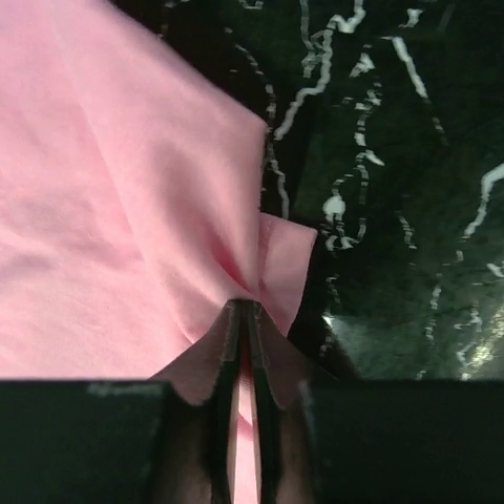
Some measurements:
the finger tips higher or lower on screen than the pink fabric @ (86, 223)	Lower
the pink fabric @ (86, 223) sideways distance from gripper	Left 6.1 centimetres
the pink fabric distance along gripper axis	3.2 centimetres
